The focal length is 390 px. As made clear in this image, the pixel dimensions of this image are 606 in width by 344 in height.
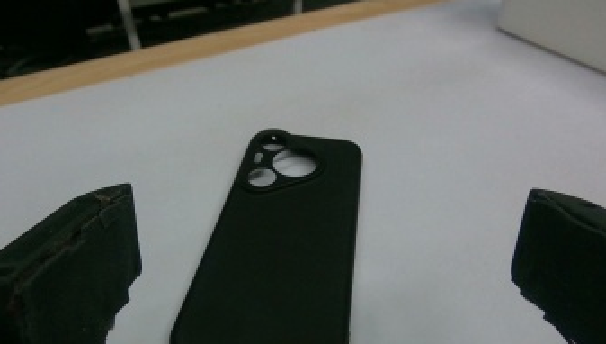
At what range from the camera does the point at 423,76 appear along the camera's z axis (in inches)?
14.31

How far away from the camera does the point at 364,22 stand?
0.459 metres

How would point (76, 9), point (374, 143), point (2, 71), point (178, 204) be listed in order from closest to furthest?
1. point (178, 204)
2. point (374, 143)
3. point (76, 9)
4. point (2, 71)

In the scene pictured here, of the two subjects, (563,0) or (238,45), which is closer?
(563,0)

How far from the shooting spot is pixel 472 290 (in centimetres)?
19.7

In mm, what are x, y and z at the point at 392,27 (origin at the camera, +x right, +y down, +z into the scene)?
(100, -161, 447)

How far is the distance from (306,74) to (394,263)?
211 mm

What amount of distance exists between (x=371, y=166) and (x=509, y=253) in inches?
3.84

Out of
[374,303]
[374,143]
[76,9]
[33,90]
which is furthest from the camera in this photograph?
[76,9]

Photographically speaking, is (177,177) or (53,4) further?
(53,4)

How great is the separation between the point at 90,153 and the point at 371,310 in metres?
0.216

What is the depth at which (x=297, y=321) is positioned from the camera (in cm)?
17.1

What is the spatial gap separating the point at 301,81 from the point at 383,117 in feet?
0.280

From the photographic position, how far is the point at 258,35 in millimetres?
474

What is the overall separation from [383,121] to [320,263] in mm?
152

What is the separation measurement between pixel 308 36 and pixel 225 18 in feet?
5.933

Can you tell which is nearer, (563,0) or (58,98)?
(58,98)

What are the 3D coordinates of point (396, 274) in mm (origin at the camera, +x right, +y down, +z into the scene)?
(49, 54, 203)

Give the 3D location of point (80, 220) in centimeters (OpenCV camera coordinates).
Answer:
(-4.1, 0.9, 7.0)

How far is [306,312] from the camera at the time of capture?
17.5cm

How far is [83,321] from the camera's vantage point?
2.64 inches

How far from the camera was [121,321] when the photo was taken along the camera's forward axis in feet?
0.588

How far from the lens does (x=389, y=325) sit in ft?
0.597
